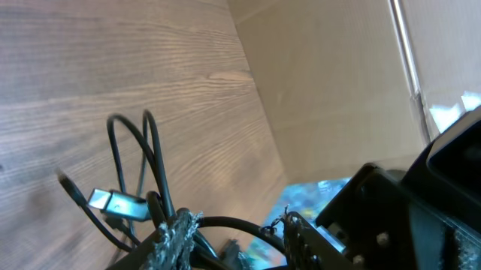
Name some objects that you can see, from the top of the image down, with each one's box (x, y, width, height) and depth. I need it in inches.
1. cardboard box: [229, 0, 196, 182], 28.9 in
2. cardboard box: [401, 0, 80, 139], 23.3 in

